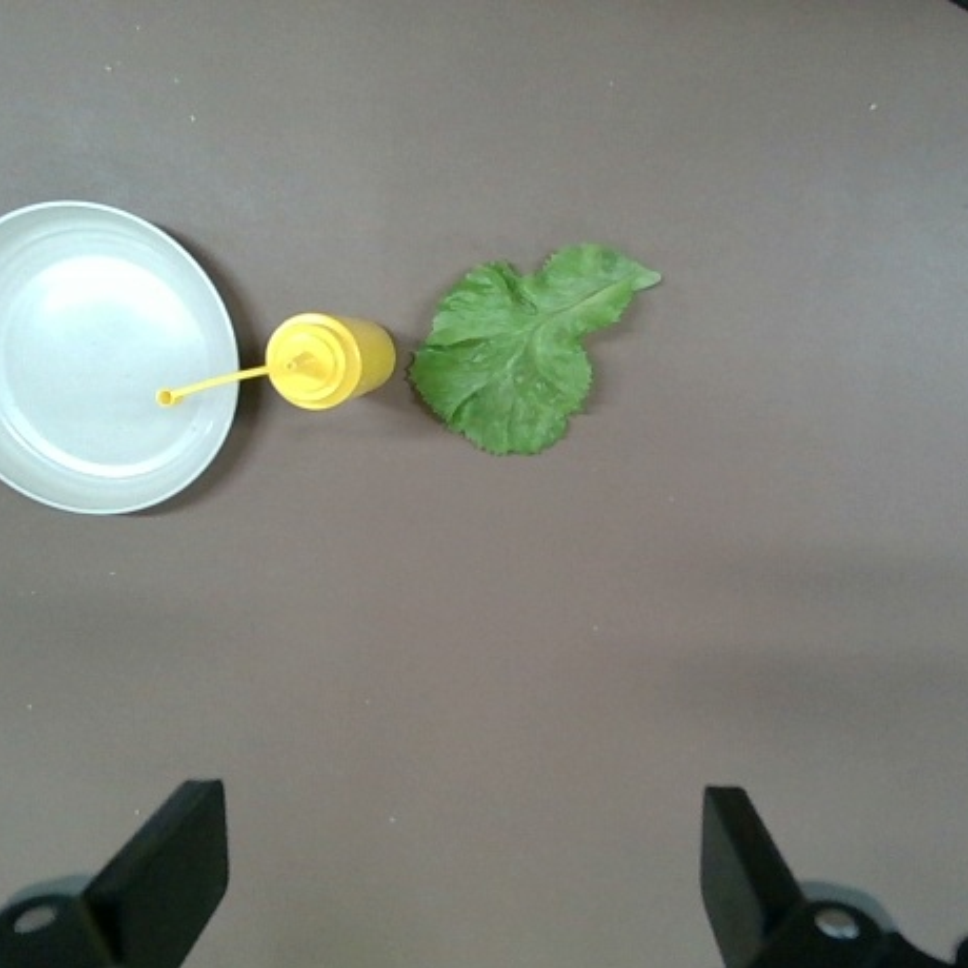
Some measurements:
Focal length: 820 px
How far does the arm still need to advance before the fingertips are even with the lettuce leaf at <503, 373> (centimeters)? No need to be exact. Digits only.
38
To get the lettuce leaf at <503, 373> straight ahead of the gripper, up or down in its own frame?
up
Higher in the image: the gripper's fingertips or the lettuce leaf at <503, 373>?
the lettuce leaf at <503, 373>
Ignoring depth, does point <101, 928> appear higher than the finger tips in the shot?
no
